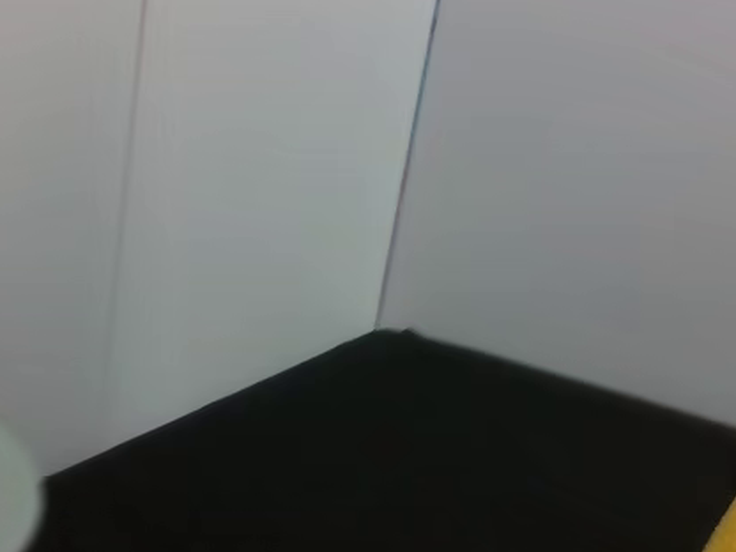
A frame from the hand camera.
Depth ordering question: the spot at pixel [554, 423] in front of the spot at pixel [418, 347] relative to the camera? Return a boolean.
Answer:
True
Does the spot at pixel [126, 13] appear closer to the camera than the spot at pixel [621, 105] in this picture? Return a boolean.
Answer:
True
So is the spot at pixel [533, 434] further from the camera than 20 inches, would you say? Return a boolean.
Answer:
True
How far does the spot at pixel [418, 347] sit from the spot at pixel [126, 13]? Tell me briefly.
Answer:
Looks like 17.3 inches.
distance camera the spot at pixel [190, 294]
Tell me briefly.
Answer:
Depth: 24.6 inches.
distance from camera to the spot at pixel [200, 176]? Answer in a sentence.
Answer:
Its depth is about 24.1 inches.
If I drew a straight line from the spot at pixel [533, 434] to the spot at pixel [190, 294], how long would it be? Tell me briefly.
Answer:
Roughly 10.3 inches.
